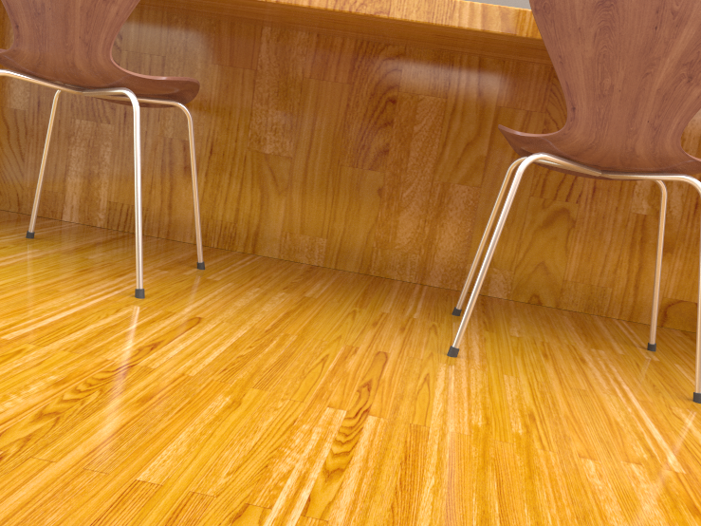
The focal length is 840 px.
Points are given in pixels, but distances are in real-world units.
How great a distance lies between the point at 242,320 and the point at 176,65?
3.01ft

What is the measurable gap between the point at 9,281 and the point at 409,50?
3.51ft

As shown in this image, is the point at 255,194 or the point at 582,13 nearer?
the point at 582,13

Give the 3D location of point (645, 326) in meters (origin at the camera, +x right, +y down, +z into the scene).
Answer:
(0.70, 0.15, 2.01)

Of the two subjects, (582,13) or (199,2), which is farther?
(199,2)

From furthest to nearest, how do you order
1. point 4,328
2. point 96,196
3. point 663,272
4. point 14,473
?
point 96,196
point 663,272
point 4,328
point 14,473

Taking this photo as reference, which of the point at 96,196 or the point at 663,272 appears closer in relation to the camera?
the point at 663,272

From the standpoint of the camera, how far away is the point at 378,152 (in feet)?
6.79

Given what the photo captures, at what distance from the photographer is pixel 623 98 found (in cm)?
136

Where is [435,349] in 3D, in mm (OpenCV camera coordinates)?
(148, 151, 1461)

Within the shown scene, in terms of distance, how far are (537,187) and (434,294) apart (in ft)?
1.17

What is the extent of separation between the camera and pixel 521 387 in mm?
1306

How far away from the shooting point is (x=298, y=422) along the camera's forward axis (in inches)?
39.4

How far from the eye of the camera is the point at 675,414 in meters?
1.29

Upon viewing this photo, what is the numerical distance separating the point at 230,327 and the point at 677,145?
78 cm

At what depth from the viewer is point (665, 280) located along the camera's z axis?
6.62 ft

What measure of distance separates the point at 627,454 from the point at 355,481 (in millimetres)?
413

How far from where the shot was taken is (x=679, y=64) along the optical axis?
134 cm

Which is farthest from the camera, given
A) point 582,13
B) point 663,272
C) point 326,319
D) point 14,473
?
point 663,272

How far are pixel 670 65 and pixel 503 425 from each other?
2.11 feet

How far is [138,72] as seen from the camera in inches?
83.6

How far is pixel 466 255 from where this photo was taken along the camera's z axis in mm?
2075

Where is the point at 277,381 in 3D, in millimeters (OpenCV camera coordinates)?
(-100, 162, 1144)
